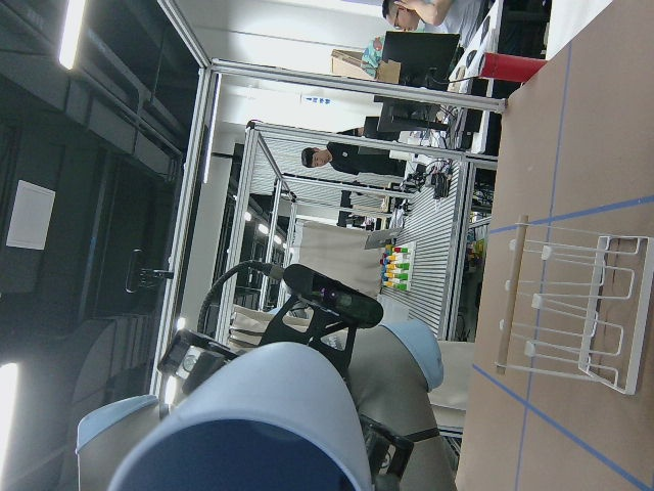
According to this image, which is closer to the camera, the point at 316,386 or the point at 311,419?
the point at 311,419

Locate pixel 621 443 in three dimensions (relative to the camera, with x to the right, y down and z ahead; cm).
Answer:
(43.0, 29.1, 68.5)

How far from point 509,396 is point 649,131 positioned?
0.659 m

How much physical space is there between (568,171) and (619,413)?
485 mm

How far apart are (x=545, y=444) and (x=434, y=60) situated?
1739 mm

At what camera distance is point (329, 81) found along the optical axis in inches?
55.76

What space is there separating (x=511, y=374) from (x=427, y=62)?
5.080ft

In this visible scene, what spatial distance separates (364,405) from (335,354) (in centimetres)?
8.1

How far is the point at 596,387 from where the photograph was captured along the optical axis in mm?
766

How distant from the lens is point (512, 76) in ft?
4.194

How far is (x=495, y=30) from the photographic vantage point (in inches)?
78.34

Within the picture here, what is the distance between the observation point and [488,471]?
1.165 metres

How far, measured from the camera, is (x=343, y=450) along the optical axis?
133 mm

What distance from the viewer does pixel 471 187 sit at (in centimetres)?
199.6

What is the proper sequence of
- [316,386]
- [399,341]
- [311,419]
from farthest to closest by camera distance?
[399,341], [316,386], [311,419]

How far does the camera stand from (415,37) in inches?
79.81

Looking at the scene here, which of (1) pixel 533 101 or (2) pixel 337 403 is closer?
(2) pixel 337 403

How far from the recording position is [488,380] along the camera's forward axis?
124.7 centimetres

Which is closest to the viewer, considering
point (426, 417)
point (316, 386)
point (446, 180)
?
point (316, 386)

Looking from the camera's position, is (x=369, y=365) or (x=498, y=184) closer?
(x=369, y=365)

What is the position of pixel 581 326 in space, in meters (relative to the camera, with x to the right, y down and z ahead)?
(0.451, 0.147, 0.834)

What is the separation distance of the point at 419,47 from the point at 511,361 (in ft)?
4.919

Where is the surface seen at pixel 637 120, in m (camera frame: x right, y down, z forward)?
(0.498, -0.199, 0.755)
